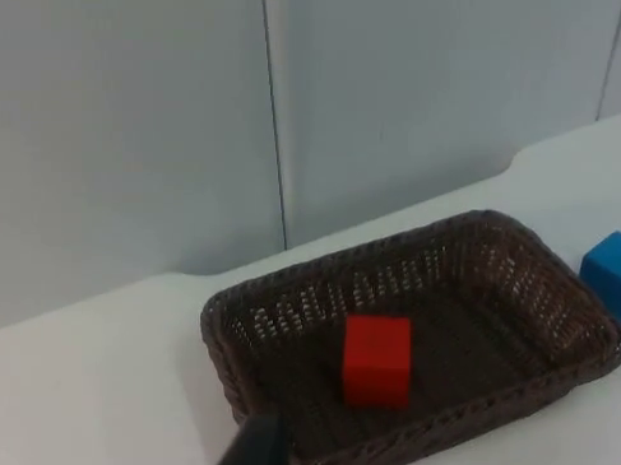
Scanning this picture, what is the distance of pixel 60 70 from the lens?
0.59 meters

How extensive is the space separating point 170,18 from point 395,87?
24.0cm

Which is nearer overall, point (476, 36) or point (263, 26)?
point (263, 26)

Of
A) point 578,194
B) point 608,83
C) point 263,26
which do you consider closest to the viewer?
point 263,26

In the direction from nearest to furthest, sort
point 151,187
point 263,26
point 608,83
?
point 263,26 < point 151,187 < point 608,83

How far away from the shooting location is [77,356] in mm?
682

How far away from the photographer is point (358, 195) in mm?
818

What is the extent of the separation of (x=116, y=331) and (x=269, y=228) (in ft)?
0.60

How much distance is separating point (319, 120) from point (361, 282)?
6.53 inches

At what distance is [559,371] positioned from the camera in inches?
22.16

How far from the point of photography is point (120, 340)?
27.28 inches

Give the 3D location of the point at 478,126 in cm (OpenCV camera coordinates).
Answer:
(18.0, -11.3, 83.8)

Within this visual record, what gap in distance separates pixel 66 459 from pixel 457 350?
1.052ft

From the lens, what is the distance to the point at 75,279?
2.348 feet

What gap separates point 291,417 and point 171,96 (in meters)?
0.28

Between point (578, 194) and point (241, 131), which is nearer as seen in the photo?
point (241, 131)

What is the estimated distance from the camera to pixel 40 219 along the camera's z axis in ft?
2.17

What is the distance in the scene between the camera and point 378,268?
0.67 metres

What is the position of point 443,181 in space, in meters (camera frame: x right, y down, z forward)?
(0.146, -0.056, 0.864)

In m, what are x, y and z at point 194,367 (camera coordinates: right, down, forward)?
(-0.099, 0.116, 0.666)

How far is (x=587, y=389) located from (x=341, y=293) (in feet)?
0.70

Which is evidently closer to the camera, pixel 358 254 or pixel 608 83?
pixel 358 254

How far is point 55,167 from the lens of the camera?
639mm
